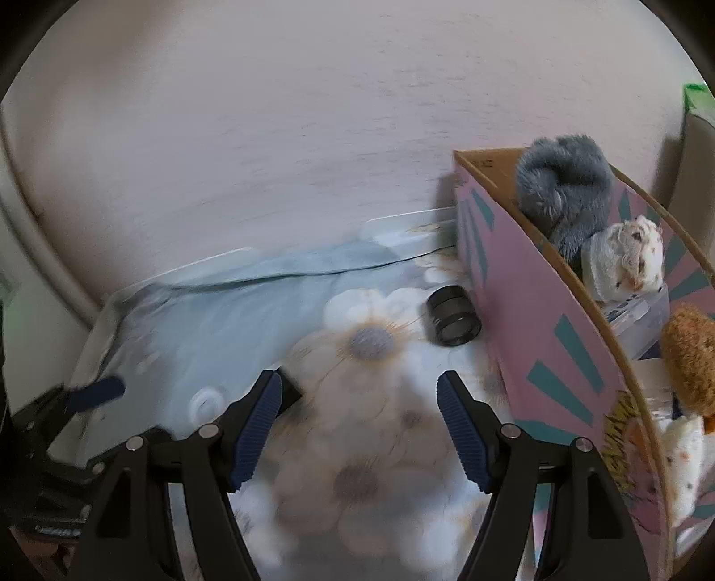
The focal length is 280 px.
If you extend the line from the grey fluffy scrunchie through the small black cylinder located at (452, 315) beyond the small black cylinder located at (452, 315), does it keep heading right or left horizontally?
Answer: left
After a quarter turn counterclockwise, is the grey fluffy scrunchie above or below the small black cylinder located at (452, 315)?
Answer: above
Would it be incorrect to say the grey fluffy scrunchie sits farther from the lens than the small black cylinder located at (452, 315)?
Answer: yes
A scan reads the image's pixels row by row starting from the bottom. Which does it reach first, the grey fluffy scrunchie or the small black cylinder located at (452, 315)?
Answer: the small black cylinder
